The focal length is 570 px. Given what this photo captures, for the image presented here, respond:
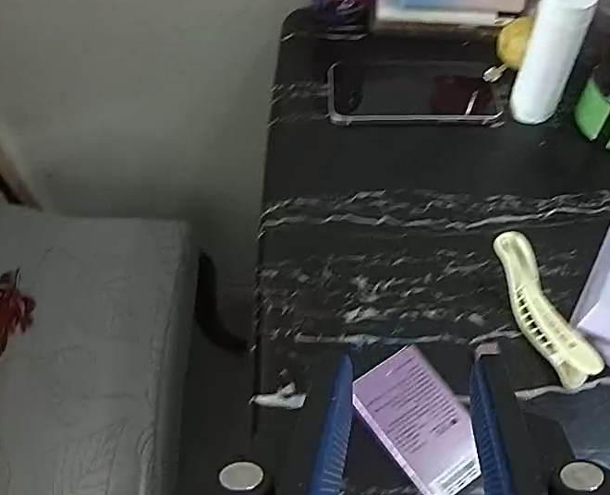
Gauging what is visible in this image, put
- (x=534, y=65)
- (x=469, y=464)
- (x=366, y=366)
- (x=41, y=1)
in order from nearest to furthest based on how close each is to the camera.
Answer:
(x=469, y=464), (x=366, y=366), (x=534, y=65), (x=41, y=1)

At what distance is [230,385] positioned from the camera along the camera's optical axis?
109.2 centimetres

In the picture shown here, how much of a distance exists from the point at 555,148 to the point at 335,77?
199 millimetres

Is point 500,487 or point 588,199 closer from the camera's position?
point 500,487

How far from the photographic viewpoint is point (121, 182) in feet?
2.689

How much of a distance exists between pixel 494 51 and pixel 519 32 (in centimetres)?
4.5

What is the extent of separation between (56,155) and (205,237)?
0.929ft

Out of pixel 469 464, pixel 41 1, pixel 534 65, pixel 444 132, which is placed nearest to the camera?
pixel 469 464

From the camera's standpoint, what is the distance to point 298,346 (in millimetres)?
363

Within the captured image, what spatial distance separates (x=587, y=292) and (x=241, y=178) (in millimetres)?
545

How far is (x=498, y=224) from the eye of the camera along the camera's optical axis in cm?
40.1

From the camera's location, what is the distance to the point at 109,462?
23.48 inches

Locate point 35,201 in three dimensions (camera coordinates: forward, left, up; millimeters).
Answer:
(868, 452, 70)

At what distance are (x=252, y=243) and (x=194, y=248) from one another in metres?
0.186

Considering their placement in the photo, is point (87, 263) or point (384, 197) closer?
point (384, 197)

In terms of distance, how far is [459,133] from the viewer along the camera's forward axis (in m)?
0.446

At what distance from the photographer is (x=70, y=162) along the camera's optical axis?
2.566 feet

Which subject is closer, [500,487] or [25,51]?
[500,487]

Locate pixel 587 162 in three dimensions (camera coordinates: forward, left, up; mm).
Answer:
(428, -234, 70)

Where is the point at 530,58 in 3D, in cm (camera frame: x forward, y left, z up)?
(40.2, -17.3, 14.9)

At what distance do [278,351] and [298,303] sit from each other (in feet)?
0.118

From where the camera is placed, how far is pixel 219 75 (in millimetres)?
640

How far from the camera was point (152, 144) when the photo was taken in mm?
746
